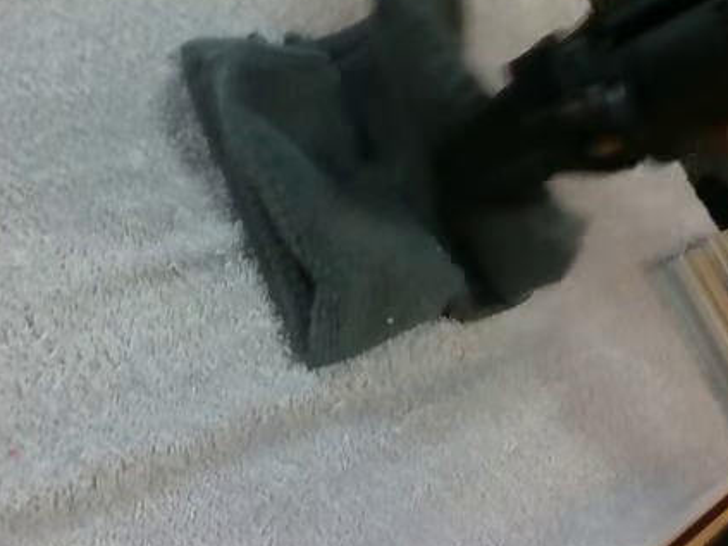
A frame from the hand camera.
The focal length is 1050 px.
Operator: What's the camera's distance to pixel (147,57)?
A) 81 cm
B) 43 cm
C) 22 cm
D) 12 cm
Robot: B) 43 cm
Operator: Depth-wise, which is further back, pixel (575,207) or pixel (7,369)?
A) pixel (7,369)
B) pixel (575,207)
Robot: B) pixel (575,207)
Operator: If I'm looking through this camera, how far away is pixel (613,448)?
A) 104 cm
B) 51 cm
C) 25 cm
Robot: B) 51 cm
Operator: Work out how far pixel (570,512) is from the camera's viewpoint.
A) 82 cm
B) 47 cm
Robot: B) 47 cm
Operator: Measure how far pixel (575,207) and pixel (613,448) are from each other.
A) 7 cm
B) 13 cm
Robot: B) 13 cm
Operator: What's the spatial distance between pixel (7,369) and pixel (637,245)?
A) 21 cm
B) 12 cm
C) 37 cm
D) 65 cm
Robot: C) 37 cm
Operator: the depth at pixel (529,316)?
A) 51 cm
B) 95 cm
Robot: A) 51 cm
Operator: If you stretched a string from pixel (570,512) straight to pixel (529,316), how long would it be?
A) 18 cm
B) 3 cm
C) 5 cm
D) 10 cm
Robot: D) 10 cm
